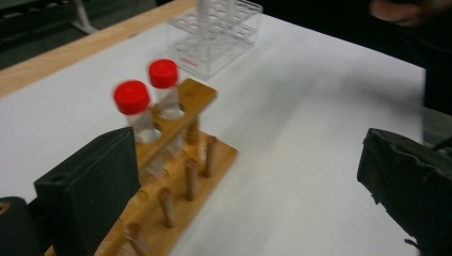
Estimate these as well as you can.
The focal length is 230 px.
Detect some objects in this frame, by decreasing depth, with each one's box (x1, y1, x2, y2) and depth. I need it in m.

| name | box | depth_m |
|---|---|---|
| clear plastic tube rack | [166, 0, 262, 80] | 0.350 |
| wooden test tube rack | [96, 79, 238, 256] | 0.208 |
| clear test tube | [148, 59, 183, 157] | 0.154 |
| clear test tube | [113, 80, 158, 143] | 0.135 |

